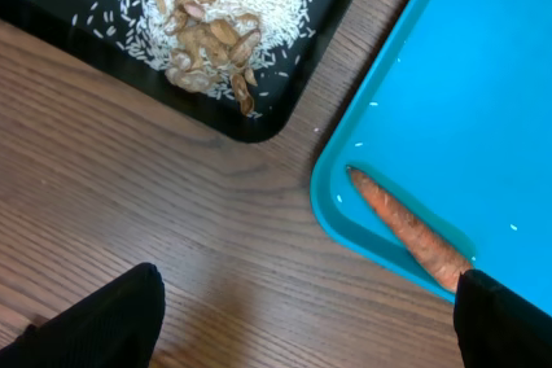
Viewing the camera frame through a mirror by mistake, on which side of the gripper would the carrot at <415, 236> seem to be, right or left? left
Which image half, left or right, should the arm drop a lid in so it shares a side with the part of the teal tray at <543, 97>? right
